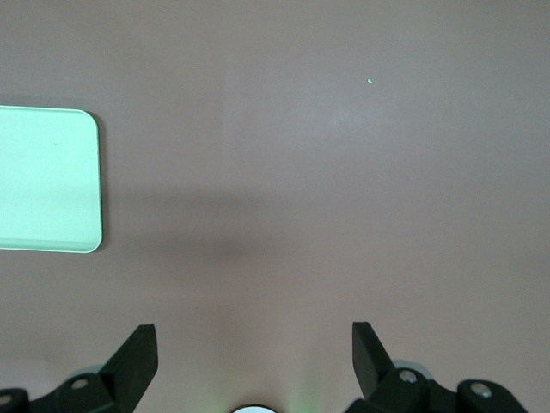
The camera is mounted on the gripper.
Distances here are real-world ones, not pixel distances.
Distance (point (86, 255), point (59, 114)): 0.266 m
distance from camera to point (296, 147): 0.598 m
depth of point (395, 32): 0.557 m
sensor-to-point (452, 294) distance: 0.648 m
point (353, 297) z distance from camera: 0.652 m
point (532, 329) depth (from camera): 0.660 m
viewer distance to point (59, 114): 0.589 m
